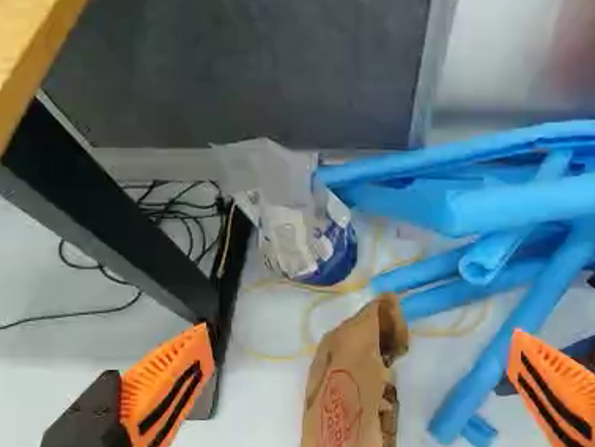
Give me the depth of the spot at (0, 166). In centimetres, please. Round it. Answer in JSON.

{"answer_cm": 38}

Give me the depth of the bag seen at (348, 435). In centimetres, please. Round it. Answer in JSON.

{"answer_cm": 57}

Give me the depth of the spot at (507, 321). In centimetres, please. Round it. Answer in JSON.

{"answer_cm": 69}

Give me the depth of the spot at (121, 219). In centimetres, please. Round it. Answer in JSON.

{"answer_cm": 54}

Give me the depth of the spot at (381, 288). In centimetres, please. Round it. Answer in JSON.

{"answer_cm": 87}

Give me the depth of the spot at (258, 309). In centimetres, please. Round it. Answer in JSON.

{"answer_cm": 93}

